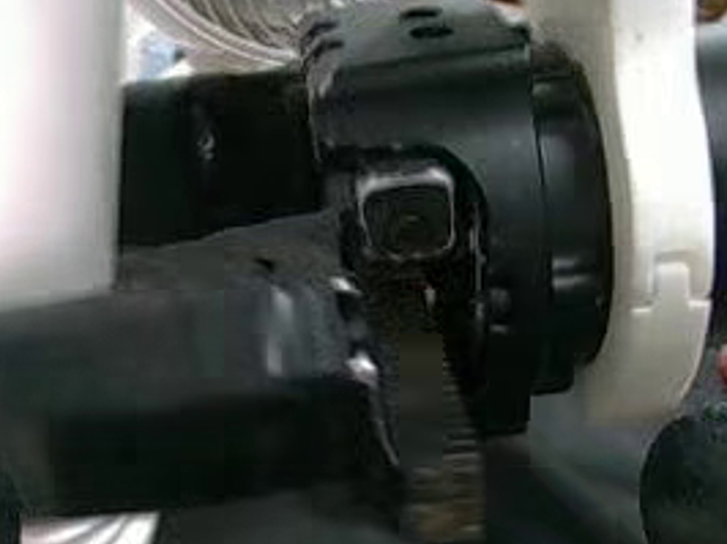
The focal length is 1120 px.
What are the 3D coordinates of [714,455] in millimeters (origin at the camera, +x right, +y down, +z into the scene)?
(29, 15, 94)

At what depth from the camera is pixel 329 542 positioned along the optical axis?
0.239 metres

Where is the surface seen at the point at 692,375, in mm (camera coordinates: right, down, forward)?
(39, 13, 138)

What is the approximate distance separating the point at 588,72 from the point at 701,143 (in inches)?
0.58

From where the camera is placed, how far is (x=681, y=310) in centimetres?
13.1

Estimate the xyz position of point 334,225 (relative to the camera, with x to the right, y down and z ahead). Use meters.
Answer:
(-0.004, -0.005, 0.131)

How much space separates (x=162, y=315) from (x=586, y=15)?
5.9 centimetres

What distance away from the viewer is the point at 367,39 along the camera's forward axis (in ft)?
0.459

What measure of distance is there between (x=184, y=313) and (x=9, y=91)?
0.034 meters

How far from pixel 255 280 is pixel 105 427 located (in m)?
0.022

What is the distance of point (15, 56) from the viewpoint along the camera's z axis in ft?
0.397

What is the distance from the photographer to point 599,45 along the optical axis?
0.423ft

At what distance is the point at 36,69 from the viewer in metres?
0.122

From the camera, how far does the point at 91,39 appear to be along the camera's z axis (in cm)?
12.6

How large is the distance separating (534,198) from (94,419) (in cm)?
5.5

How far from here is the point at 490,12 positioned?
5.62 inches

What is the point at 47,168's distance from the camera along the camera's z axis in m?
0.125
